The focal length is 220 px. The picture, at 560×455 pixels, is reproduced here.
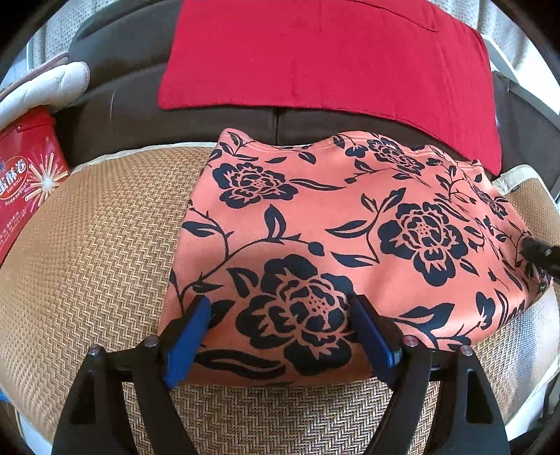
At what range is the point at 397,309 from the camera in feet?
0.40

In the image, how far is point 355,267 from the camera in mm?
150

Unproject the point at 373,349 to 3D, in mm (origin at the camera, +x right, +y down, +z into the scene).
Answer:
(44, 50, 83)

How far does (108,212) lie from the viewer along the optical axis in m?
0.20

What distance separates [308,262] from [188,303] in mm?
91

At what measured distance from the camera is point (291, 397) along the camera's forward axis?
12.9 centimetres

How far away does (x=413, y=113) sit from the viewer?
1.130ft

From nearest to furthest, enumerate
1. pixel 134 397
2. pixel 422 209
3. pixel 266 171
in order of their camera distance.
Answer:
pixel 134 397, pixel 422 209, pixel 266 171

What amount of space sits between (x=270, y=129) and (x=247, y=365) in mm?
399

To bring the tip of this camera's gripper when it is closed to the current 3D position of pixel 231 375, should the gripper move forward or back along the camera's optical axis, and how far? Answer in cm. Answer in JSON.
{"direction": "back", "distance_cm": 2.1}

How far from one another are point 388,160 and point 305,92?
225 mm

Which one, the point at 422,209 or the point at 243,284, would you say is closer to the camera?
the point at 243,284

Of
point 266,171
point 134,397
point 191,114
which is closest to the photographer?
point 134,397

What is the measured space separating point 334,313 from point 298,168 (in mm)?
168

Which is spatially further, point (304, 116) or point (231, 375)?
point (304, 116)

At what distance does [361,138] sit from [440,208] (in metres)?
0.15

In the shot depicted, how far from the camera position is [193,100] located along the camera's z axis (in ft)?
1.09

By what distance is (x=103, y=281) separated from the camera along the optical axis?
0.15m

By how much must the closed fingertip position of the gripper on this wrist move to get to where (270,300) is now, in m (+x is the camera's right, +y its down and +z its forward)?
(-0.005, 0.005, 0.009)

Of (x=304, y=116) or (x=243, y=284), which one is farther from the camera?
(x=304, y=116)

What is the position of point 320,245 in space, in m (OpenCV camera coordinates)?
(0.032, 0.004, 0.164)

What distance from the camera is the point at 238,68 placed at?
0.31 m

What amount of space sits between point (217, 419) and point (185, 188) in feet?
0.79

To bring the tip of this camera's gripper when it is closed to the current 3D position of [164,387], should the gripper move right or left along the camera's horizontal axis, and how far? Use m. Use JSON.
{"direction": "left", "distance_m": 0.037}

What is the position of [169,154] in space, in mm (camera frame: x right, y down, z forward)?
(-166, -130, 278)

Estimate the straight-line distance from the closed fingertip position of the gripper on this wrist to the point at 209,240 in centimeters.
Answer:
7.5

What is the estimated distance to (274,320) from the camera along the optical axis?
0.13m
